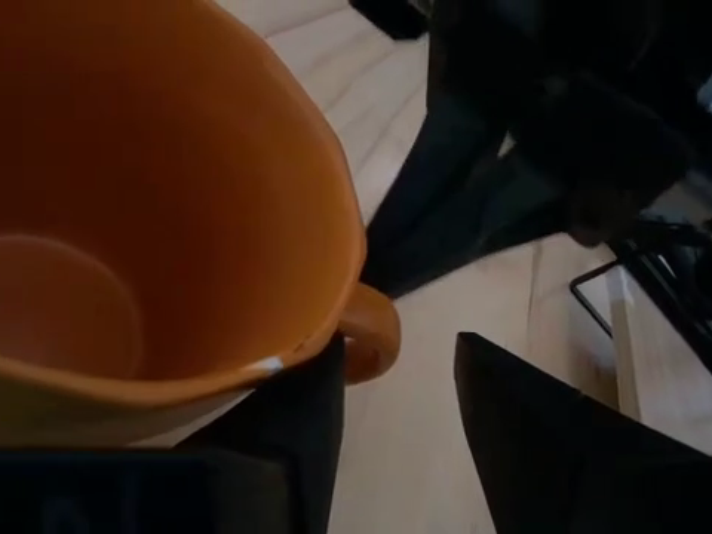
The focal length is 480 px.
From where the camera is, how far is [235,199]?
0.373 feet

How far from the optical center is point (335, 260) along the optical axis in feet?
0.30

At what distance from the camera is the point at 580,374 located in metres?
0.36

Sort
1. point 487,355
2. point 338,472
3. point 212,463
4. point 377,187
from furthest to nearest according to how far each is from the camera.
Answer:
point 377,187, point 338,472, point 487,355, point 212,463

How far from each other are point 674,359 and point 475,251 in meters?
0.35

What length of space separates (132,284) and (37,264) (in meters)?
0.03

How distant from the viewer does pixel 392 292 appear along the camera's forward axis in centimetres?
12.2

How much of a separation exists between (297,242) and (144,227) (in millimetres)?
54

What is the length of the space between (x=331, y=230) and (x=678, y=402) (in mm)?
350

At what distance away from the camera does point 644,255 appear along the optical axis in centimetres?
58.0

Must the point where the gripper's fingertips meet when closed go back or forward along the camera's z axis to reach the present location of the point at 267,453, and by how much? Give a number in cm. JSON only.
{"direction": "back", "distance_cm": 5.2}

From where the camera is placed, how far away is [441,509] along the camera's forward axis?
0.682ft

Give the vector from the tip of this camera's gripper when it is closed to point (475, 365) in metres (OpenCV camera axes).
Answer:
(0.012, -0.002, -0.021)

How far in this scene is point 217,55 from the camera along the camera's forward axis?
0.10 m

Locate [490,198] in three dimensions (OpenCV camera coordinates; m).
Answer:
(0.032, -0.016, 0.114)

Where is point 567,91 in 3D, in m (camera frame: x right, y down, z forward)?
(0.048, -0.040, 0.108)

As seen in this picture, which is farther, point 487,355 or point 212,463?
point 487,355

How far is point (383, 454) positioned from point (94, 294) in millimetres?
129

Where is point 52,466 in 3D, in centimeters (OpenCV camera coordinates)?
(-2.2, 1.4, 3.4)

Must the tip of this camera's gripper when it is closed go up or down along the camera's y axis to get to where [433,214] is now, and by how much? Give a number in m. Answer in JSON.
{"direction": "up", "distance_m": 0.033}

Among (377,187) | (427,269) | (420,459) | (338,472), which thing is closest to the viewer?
(427,269)

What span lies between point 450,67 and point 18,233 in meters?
0.12

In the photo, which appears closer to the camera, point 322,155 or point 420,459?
point 322,155

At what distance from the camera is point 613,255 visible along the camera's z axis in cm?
57.0

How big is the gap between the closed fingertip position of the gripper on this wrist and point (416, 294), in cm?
16.2

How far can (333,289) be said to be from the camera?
0.286 ft

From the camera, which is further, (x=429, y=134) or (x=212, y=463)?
(x=429, y=134)
